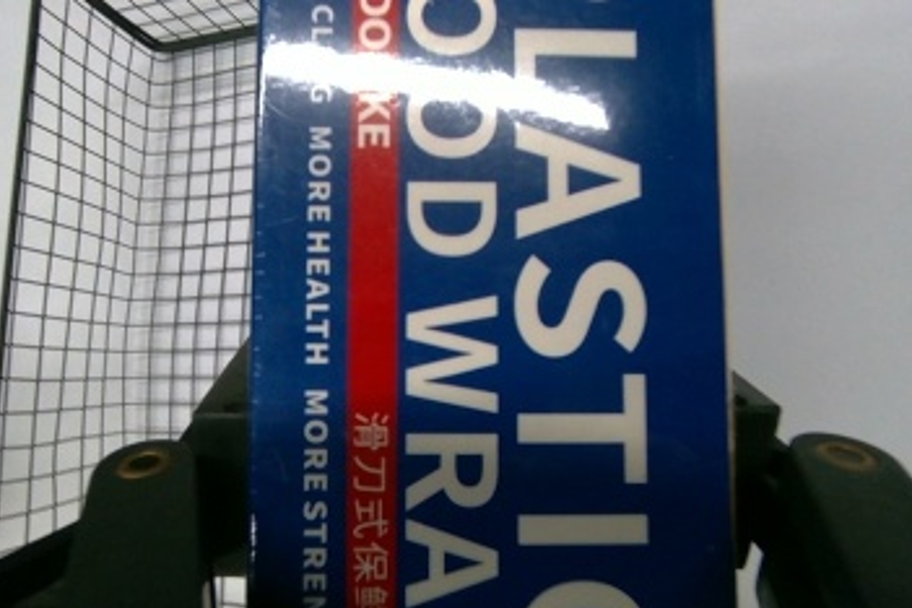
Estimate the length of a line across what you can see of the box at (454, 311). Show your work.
Actual span ≈ 4.7 cm
Opposite edges: (253, 311), (723, 311)
Span in the image = 723 - 253 = 470 px
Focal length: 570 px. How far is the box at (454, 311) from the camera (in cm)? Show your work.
Distance from the camera = focal length * actual span / span in the image = 570 * 4.7 / 470 = 5.7 cm
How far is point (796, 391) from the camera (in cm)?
20.2
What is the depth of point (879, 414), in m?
0.194
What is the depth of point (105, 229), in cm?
30.4
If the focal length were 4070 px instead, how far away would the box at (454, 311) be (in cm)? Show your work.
Distance from the camera = focal length * actual span / span in the image = 4070 * 4.7 / 470 = 40.7 cm
